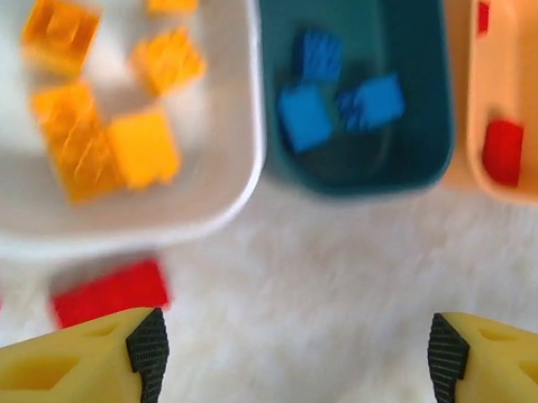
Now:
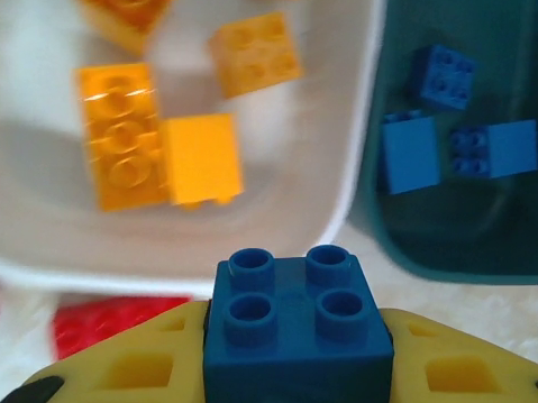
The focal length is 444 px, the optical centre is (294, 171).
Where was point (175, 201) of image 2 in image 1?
[131, 183]
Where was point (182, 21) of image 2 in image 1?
[104, 47]
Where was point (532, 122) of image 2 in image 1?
[393, 77]
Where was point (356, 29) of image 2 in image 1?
[240, 29]
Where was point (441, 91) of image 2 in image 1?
[318, 66]
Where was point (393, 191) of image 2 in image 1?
[297, 146]
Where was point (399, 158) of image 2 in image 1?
[296, 121]
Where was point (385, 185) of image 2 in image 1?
[290, 144]
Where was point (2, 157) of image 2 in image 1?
out of view
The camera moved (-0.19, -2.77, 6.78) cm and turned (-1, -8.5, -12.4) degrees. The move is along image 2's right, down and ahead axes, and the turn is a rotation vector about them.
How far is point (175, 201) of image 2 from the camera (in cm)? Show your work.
In image 1: (131, 183)
Lens distortion: small
With the camera's turn undone = (131, 183) rotated by (1, 8.5, 12.4) degrees = (204, 148)
Disparity in y = 148 − 201 = -53 px
Pixels from centre = 148 − 171 = -23 px
Depth = (focal length × move down − pixels from centre × move ahead) / disparity = (444 × (-2.77) − (-23) × 6.78) / (-53) = (-1229.88 − (-155.94)) / (-53) = -1073.94 / (-53) = 20.3 cm
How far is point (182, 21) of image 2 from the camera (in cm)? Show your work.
In image 1: (104, 47)
Lens distortion: small
With the camera's turn undone = (104, 47) rotated by (1, 8.5, 12.4) degrees = (206, 15)
Disparity in x = 206 − 182 = 24 px
Pixels from centre = 206 − 294 = -88 px
Depth = (focal length × move right − pixels from centre × move ahead) / disparity = (444 × (-0.19) − (-88) × 6.78) / 24 = (-84.36 − (-596.64)) / 24 = 512.28 / 24 = 21.3 cm
